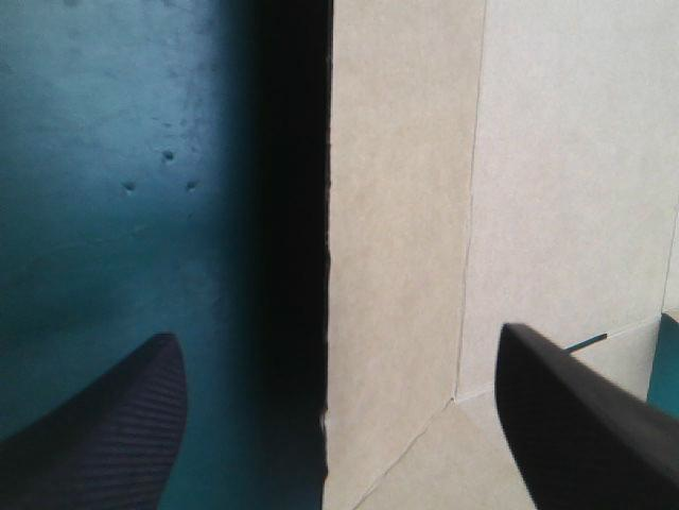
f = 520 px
In terms of distance to the camera, between the surface at (73, 164) and the surface at (577, 193) the larger belongs to the surface at (577, 193).
The box at (552, 160) lies at roughly 24.2 centimeters from the camera.
Looking through the camera, the surface at (590, 199) is about 26.6 centimeters away.
